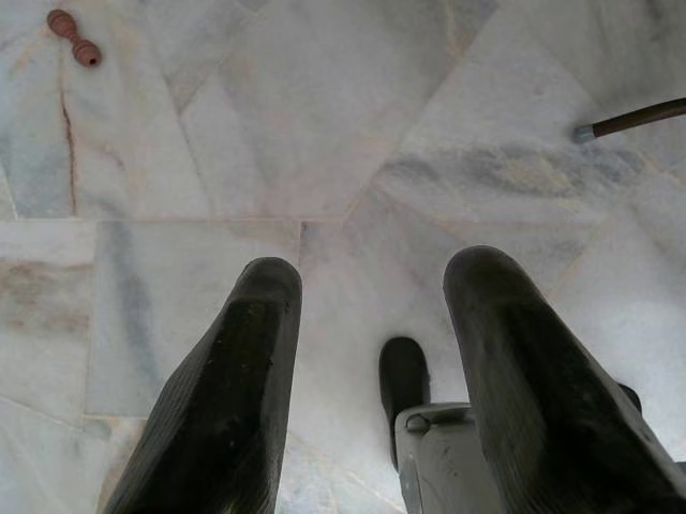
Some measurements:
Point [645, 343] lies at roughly sixty-two centimetres from the camera.
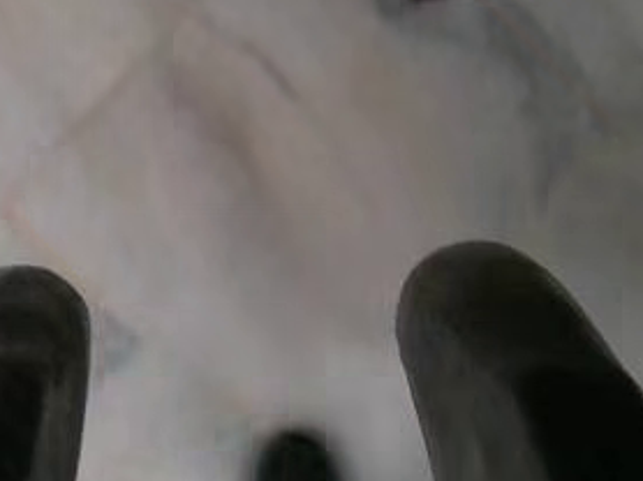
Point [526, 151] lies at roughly sixty-nine centimetres from the camera.
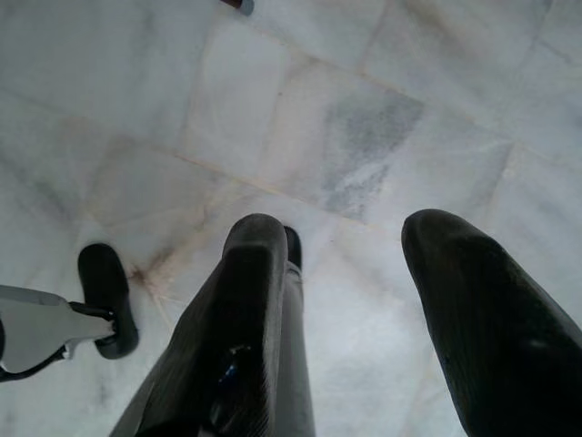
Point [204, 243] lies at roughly sixty-three centimetres from the camera.
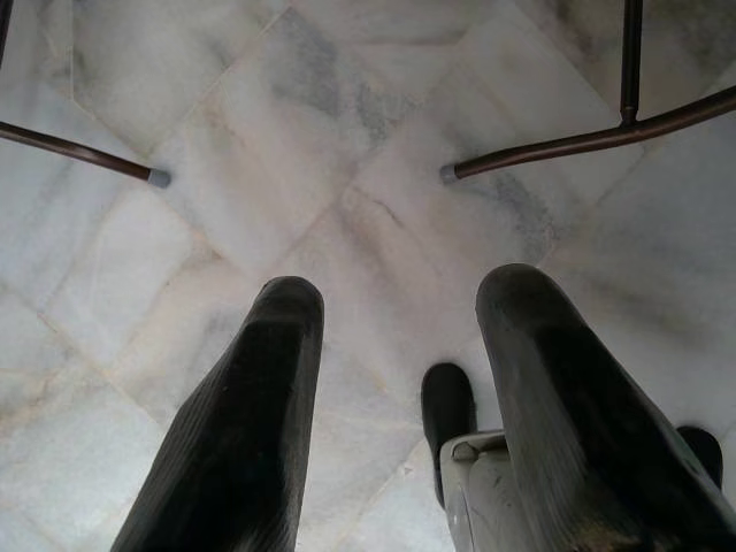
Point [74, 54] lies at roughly seventy-six centimetres from the camera.
